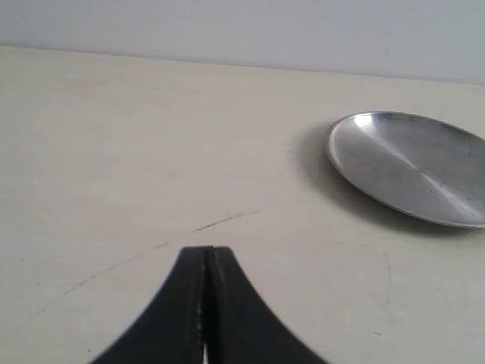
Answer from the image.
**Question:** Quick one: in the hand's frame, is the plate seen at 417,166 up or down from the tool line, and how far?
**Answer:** down 0.104 m

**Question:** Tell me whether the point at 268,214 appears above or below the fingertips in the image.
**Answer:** above

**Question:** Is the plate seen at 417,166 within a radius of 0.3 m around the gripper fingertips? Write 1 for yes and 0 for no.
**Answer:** 0

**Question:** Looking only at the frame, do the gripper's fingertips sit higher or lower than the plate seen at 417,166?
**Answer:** lower

